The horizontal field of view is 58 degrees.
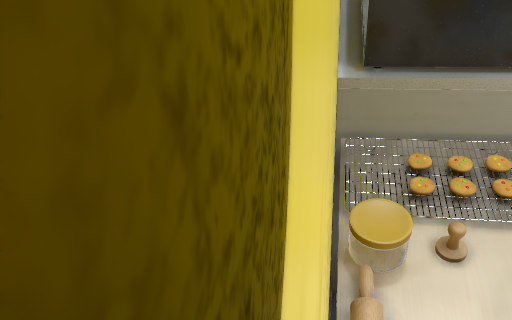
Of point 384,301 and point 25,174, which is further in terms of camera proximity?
point 384,301

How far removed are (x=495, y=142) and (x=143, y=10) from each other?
1073 millimetres

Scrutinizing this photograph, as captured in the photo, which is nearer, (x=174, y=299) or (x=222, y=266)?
(x=174, y=299)

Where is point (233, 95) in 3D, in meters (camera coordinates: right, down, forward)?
(-0.022, -0.064, 0.464)

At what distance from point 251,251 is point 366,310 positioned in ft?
0.903

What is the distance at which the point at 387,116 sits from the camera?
116.7 centimetres

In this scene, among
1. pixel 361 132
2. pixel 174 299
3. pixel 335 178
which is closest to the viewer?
pixel 174 299

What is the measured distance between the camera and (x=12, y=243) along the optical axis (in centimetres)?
15.1

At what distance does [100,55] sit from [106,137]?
0.118 ft

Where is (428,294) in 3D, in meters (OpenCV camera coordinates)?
(0.309, 0.241, 0.835)

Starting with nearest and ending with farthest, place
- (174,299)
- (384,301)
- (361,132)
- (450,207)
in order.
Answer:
(174,299), (384,301), (450,207), (361,132)

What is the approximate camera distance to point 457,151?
109.4 centimetres

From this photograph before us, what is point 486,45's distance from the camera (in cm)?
103.1

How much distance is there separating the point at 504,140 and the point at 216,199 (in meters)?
0.999

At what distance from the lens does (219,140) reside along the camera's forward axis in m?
0.415

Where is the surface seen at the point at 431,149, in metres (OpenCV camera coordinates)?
(0.427, -0.026, 1.133)

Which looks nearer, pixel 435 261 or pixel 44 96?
pixel 44 96

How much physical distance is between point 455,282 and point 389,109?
0.463m

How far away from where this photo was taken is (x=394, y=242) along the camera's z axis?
82.0 centimetres

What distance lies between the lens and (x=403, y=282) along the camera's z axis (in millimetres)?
858

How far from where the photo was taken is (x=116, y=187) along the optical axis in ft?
0.727

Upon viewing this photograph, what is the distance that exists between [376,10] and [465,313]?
2.088 feet

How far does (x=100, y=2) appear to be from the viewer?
0.200 m
